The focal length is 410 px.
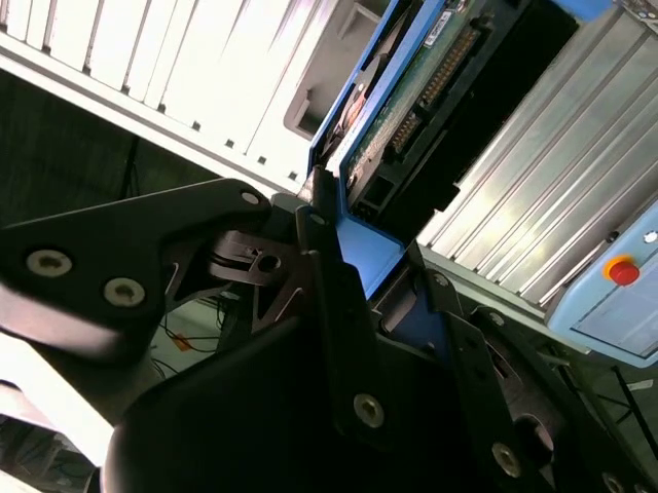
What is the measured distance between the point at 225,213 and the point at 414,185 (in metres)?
0.062

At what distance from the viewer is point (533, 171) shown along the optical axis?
47.5 cm

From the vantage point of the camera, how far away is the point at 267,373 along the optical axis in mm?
71

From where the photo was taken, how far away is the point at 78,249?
72 millimetres

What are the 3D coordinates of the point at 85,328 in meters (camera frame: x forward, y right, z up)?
(0.063, -0.038, -0.013)

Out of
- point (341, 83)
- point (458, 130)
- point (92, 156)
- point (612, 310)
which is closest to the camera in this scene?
point (458, 130)

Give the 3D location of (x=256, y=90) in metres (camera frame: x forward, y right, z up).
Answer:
(0.428, -0.075, 0.162)

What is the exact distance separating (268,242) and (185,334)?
1540 mm

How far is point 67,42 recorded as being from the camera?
15.80 inches

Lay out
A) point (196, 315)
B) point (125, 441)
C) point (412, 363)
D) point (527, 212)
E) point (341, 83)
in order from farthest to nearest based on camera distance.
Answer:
point (196, 315) > point (527, 212) > point (341, 83) > point (412, 363) > point (125, 441)

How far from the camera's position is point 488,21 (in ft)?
0.350

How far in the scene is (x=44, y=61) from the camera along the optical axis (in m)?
0.409

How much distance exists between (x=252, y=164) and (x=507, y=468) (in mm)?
437

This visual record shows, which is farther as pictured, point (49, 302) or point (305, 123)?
point (305, 123)

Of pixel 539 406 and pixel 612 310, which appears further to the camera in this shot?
pixel 612 310

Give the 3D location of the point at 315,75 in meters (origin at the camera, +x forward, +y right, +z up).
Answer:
(0.411, -0.013, 0.171)

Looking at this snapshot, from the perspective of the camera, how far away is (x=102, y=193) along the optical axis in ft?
4.448

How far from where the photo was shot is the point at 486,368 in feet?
0.305

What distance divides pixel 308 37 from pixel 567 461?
0.409 meters

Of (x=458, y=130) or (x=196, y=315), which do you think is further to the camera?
(x=196, y=315)

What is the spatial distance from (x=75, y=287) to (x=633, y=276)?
58.4 centimetres

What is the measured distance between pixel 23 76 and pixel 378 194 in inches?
18.10

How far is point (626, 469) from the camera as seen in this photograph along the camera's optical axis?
8.7 centimetres
